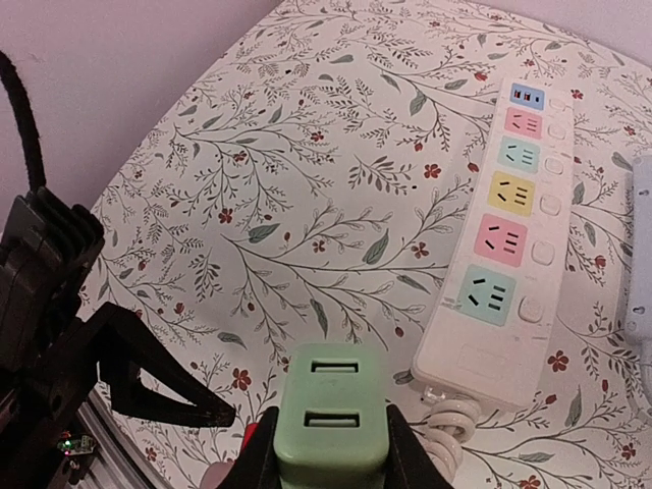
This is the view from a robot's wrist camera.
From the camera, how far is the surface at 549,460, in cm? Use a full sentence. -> Measured from the camera, the surface at 549,460 is 18.4 centimetres away.
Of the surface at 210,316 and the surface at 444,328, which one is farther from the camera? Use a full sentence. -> Between the surface at 444,328 and the surface at 210,316, the greater distance from the camera belongs to the surface at 210,316.
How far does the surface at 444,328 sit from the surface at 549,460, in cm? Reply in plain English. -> Straight-line distance, the surface at 549,460 to the surface at 444,328: 14.0 centimetres.
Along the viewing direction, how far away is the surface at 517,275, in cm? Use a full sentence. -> The surface at 517,275 is at a depth of 21.6 centimetres.
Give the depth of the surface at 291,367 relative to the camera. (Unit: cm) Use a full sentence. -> The camera is separated from the surface at 291,367 by 8.8 centimetres.
